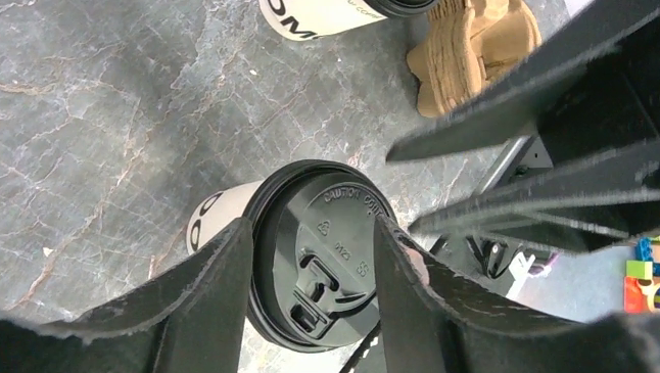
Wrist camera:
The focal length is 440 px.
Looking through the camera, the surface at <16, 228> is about 22.4 cm away.
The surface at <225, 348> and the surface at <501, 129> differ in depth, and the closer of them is the surface at <225, 348>.
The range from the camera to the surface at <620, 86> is 16.7 cm.
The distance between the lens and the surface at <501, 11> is 35.2 cm.
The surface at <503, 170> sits 49.2 cm from the camera.
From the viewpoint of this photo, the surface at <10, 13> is 22.1 cm away.
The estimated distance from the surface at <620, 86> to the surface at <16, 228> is 28.5 cm.
